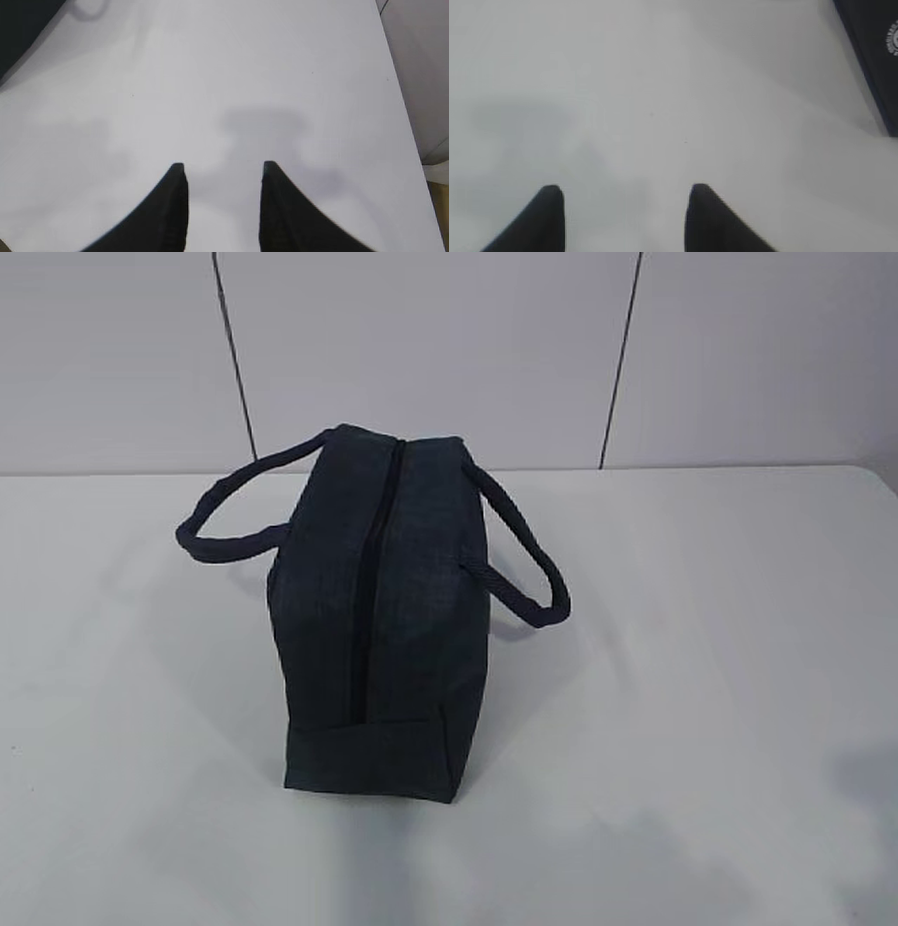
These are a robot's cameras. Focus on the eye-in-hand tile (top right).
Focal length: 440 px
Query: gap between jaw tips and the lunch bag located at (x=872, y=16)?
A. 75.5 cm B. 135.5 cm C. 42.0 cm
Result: C
